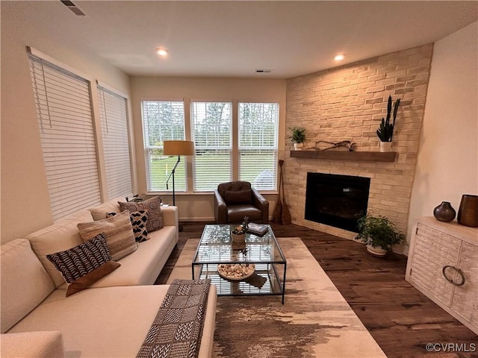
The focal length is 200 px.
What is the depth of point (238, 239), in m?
2.303
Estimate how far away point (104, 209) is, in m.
2.228
